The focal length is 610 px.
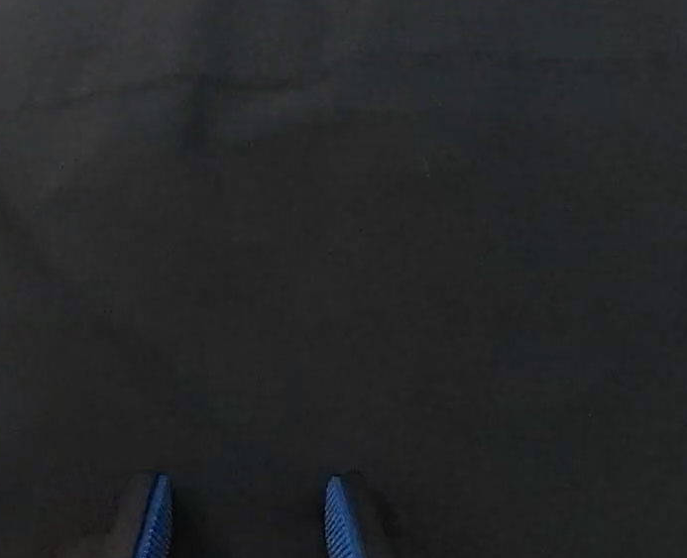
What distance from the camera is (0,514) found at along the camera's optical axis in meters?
0.12

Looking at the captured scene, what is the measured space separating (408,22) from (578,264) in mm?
87

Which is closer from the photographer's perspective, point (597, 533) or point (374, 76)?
point (597, 533)

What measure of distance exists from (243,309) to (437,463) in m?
0.05

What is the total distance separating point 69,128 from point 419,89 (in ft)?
0.32

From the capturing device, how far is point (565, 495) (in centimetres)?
11.7

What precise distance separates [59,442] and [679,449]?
0.14m

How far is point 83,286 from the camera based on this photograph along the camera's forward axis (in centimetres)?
13.8

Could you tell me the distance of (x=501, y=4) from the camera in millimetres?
179

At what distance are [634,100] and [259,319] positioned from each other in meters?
0.12

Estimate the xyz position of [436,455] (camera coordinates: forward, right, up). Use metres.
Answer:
(0.121, 0.019, -0.035)

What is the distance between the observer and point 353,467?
119 millimetres

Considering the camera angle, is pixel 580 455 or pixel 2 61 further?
pixel 2 61

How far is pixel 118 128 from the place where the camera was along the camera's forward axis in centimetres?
15.7

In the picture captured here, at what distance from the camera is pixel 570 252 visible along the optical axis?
141 mm

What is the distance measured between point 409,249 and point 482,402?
0.126 feet

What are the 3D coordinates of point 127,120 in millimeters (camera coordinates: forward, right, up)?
(158, -57, 44)

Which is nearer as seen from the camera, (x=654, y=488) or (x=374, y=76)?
(x=654, y=488)

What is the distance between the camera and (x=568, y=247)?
0.463 ft

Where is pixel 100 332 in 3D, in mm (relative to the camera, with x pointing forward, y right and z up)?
(134, -55, -12)

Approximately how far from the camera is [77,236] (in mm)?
144
